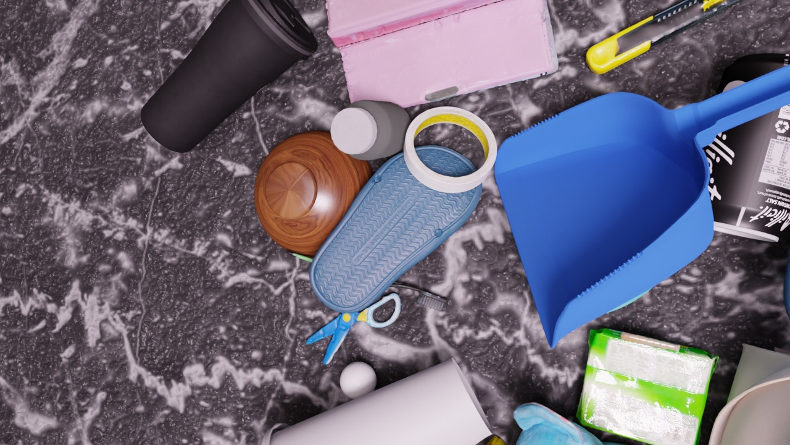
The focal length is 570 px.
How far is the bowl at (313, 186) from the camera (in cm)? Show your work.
Edges: (335, 146), (268, 235)
Actual size parallel to the image plane ~ 12.3 cm
Size in pixels = sqrt((335 - 268)**2 + (235 - 146)**2) = 111 px
Depth = focal length * actual size / size in pixels = 570 * 12.3 / 111 = 63.2 cm
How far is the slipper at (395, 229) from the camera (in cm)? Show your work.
Edges: (313, 292), (466, 158)
Actual size parallel to the image plane ~ 21.4 cm
Size in pixels = sqrt((466 - 313)**2 + (292 - 158)**2) = 203 px
Depth = focal length * actual size / size in pixels = 570 * 21.4 / 203 = 60.1 cm
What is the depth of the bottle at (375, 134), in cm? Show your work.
Edges: (331, 124), (409, 124)
Actual size parallel to the image plane ~ 8.0 cm
Size in pixels = 409 - 331 = 78 px
Depth = focal length * actual size / size in pixels = 570 * 8.0 / 78 = 58.5 cm
